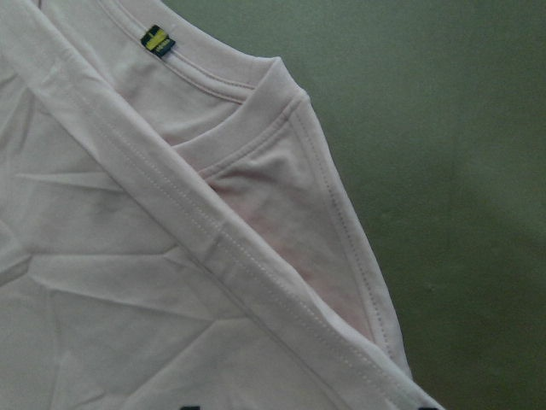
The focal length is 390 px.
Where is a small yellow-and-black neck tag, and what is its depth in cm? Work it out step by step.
Location: (155, 40)
Endpoints: (150, 52), (165, 32)
Size in the image = √((165 - 150)² + (52 - 32)²) = 25 px
Real size ≈ 1.3 cm
Distance = focal length × real size / size in the image = 390 × 1.3 / 25 = 20.3 cm
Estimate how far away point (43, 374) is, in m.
0.207
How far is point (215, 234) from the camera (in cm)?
18.9
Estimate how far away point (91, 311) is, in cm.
20.2
